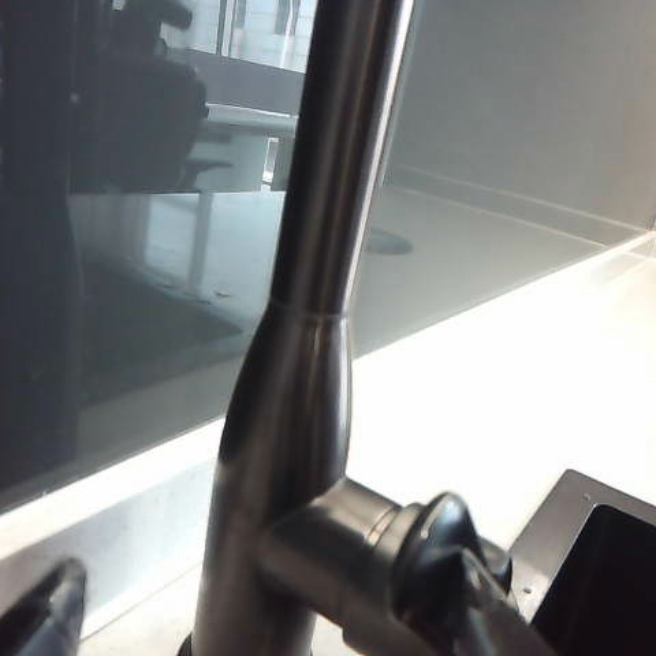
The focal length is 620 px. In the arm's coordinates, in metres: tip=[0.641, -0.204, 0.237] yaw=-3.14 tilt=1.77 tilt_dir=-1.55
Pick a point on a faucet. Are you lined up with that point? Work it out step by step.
Faucet: at (304, 543)
Spot straight below the gripper: below the picture
Offset right in the picture ≈ 0.006 m
Offset up in the picture ≈ 0.071 m
Picture right, in the arm's axes = (cos(yaw), sin(yaw)) = (cos(-3.14), sin(-3.14)) = (-1.000, -0.002)
Picture up, in the arm's axes = (-sin(yaw), cos(yaw)) = (0.002, -1.000)
Move = offset right × picture right + offset up × picture up = 0.006 × (-1.000, -0.002) + 0.071 × (0.002, -1.000) = (-0.006, -0.071) m
Target = tip + move = (0.641, -0.204) + (-0.006, -0.071) = (0.635, -0.275) m
Length of the move = √((-0.006)² + (-0.071)²) = 0.071 m
Lined up (within 0.02 m)? 0.071 ≥ 0.02, so no
